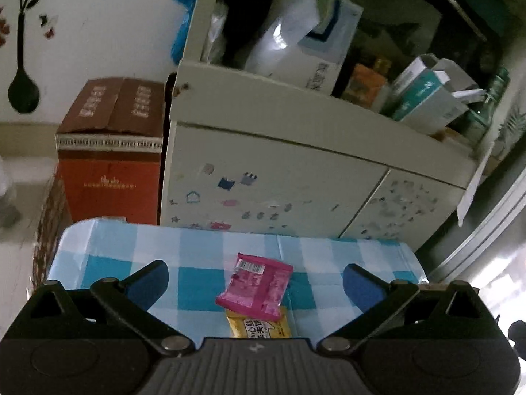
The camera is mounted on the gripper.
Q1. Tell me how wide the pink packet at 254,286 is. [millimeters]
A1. 61 mm

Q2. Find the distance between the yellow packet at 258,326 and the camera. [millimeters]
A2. 255 mm

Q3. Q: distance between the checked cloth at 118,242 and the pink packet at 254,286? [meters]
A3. 0.168 m

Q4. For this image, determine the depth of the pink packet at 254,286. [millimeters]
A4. 286 mm

